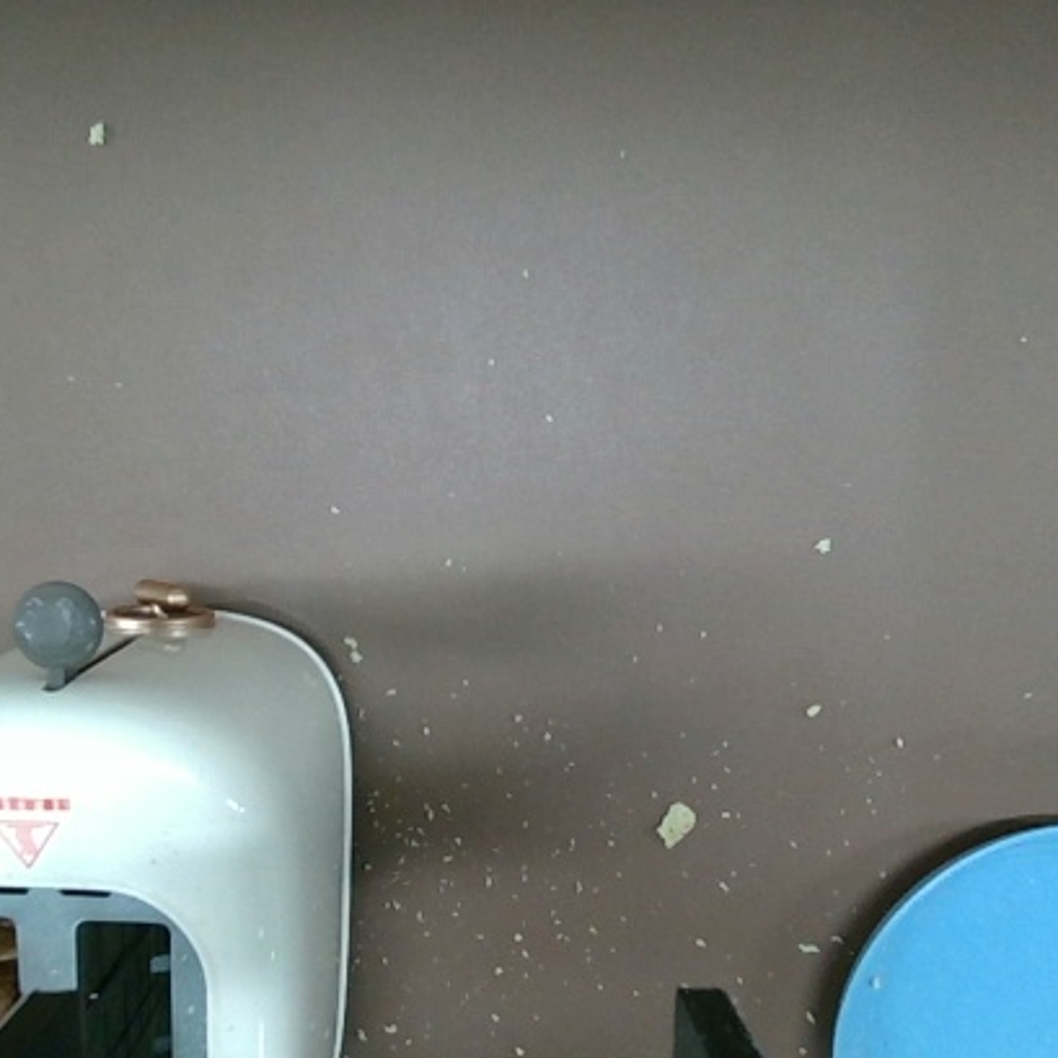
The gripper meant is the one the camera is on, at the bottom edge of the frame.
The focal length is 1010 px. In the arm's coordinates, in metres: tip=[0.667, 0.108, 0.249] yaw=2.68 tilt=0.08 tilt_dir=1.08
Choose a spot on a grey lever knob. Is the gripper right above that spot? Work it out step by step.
Grey lever knob: at (58, 622)
Spot straight below the gripper: (422, 674)
Offset right in the picture ≈ -0.092 m
Offset up in the picture ≈ 0.048 m
Picture right, in the arm's axes = (cos(yaw), sin(yaw)) = (cos(2.68), sin(2.68)) = (-0.895, 0.445)
Picture up, in the arm's axes = (-sin(yaw), cos(yaw)) = (-0.445, -0.895)
Move = offset right · picture right + offset up · picture up = -0.092 · (-0.895, 0.445) + 0.048 · (-0.445, -0.895) = (0.061, -0.084) m
Target = tip + move = (0.667, 0.108) + (0.061, -0.084) = (0.728, 0.024) m
Length of the move = √(0.061² + (-0.084)²) = 0.104 m
Lined up (within 0.02 m)? 0.104 ≥ 0.02, so no
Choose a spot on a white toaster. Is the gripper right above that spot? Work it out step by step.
White toaster: at (231, 854)
Spot straight below the gripper: (422, 674)
Offset right in the picture ≈ -0.047 m
Offset up in the picture ≈ -0.012 m
Picture right, in the arm's axes = (cos(yaw), sin(yaw)) = (cos(2.68), sin(2.68)) = (-0.895, 0.445)
Picture up, in the arm's axes = (-sin(yaw), cos(yaw)) = (-0.445, -0.895)
Move = offset right · picture right + offset up · picture up = -0.047 · (-0.895, 0.445) + (-0.012) · (-0.445, -0.895) = (0.047, -0.010) m
Target = tip + move = (0.667, 0.108) + (0.047, -0.010) = (0.714, 0.098) m
Length of the move = √(0.047² + (-0.010)²) = 0.048 m
Lined up (within 0.02 m)? 0.048 ≥ 0.02, so no
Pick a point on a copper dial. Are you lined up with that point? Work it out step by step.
Copper dial: at (159, 619)
Spot straight below the gripper: (422, 674)
Offset right in the picture ≈ -0.091 m
Offset up in the picture ≈ 0.034 m
Picture right, in the arm's axes = (cos(yaw), sin(yaw)) = (cos(2.68), sin(2.68)) = (-0.895, 0.445)
Picture up, in the arm's axes = (-sin(yaw), cos(yaw)) = (-0.445, -0.895)
Move = offset right · picture right + offset up · picture up = -0.091 · (-0.895, 0.445) + 0.034 · (-0.445, -0.895) = (0.066, -0.071) m
Target = tip + move = (0.667, 0.108) + (0.066, -0.071) = (0.733, 0.037) m
Length of the move = √(0.066² + (-0.071)²) = 0.097 m
Lined up (within 0.02 m)? 0.097 ≥ 0.02, so no
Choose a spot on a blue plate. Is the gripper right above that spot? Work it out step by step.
Blue plate: at (1056, 1010)
Spot straight below the gripper: (422, 674)
Offset right in the picture ≈ 0.277 m
Offset up in the picture ≈ -0.158 m
Picture right, in the arm's axes = (cos(yaw), sin(yaw)) = (cos(2.68), sin(2.68)) = (-0.895, 0.445)
Picture up, in the arm's axes = (-sin(yaw), cos(yaw)) = (-0.445, -0.895)
Move = offset right · picture right + offset up · picture up = 0.277 · (-0.895, 0.445) + (-0.158) · (-0.445, -0.895) = (-0.178, 0.265) m
Target = tip + move = (0.667, 0.108) + (-0.178, 0.265) = (0.489, 0.373) m
Length of the move = √((-0.178)² + 0.265²) = 0.319 m
Lined up (within 0.02 m)? 0.319 ≥ 0.02, so no
